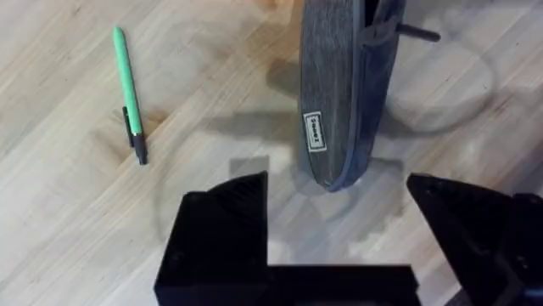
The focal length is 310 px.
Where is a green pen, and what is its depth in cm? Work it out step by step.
Position in the image: (127, 93)
Opposite edges: (115, 27), (142, 164)
Span in pixels = √((142 − 115)² + (164 − 27)²) = 140 px
Actual span ≈ 14.5 cm
Depth = focal length × actual span ÷ span in pixels = 310 × 14.5 ÷ 140 = 32.1 cm
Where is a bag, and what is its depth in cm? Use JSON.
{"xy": [334, 85], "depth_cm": 25.0}
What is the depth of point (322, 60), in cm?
25.6
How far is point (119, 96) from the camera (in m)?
0.329
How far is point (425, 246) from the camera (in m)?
0.338
